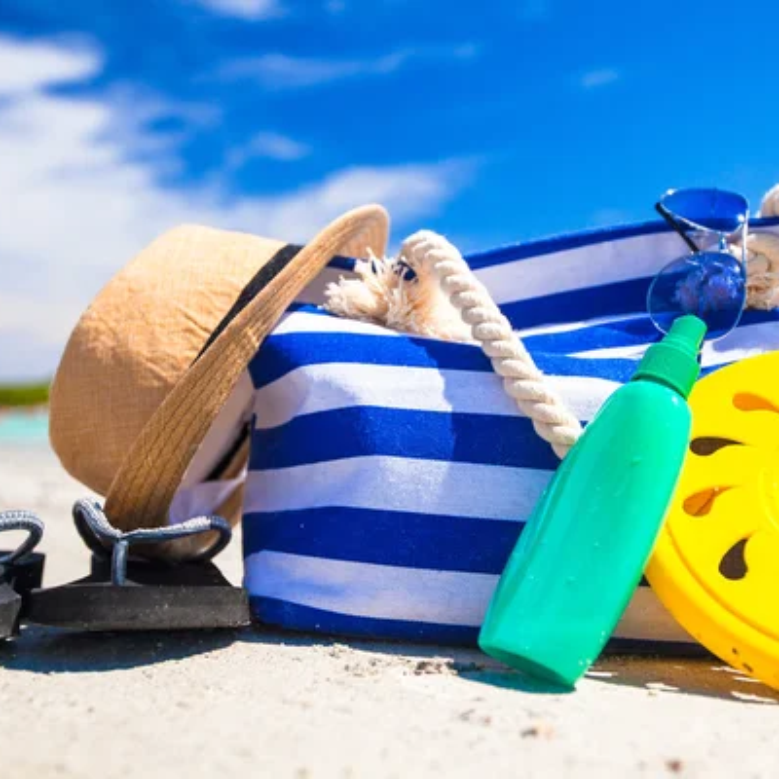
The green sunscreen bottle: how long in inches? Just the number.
7.9
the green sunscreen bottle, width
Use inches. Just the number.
2.4
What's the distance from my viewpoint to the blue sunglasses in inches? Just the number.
31.3
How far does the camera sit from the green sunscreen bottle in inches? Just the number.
25.3
